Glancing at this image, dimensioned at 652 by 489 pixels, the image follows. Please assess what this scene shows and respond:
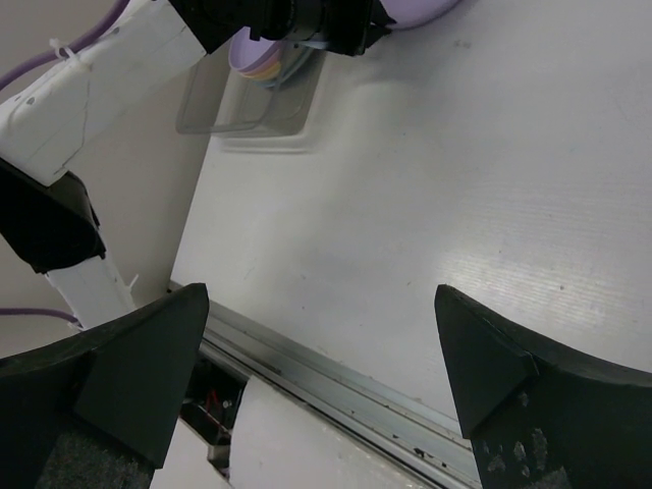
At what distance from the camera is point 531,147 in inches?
14.21

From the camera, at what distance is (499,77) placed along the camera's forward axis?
0.399m

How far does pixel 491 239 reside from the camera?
368mm

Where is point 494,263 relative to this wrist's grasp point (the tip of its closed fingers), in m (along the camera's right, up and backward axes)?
(0.150, -0.001, -0.212)

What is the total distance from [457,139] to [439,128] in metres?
0.028

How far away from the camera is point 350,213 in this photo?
1.632 feet

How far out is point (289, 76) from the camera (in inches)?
25.94

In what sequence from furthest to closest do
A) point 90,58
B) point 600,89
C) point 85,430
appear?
point 600,89 > point 90,58 > point 85,430

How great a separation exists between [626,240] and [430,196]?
0.590 feet

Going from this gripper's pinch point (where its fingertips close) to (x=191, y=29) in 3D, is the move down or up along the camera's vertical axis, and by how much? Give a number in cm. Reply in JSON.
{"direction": "up", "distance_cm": 19.3}

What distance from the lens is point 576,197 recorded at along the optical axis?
1.070 ft

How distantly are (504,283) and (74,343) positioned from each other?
0.336m

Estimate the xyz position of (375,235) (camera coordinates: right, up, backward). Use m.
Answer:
(0.046, 0.007, -0.463)

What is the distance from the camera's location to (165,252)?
33.02 inches

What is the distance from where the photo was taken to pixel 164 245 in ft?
2.740

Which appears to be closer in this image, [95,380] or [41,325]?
[95,380]

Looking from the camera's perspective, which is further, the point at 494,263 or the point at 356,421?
the point at 356,421

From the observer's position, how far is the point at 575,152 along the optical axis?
1.097ft

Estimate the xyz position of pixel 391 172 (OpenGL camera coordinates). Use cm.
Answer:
(6.6, 8.1, -46.8)

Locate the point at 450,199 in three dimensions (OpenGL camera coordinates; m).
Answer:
(0.118, 0.043, -0.407)

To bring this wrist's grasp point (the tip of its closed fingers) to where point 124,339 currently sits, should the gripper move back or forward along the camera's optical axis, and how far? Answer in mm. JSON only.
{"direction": "back", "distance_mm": 58}

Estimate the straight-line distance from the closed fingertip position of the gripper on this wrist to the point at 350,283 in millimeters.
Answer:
325

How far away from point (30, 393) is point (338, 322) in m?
0.420

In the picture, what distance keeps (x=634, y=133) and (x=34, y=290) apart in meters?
0.870

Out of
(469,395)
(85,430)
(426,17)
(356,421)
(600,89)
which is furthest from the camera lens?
(426,17)

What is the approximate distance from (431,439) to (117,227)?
0.685 meters

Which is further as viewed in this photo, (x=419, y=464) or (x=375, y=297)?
(x=375, y=297)
